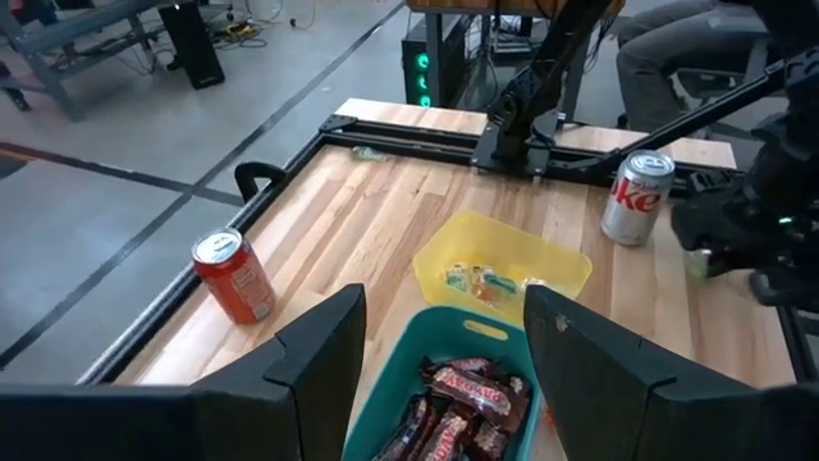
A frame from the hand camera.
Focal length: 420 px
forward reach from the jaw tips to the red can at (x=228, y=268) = 12.7 inches.
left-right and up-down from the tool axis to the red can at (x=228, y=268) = Left: 8.5 inches, down: 5.4 inches.
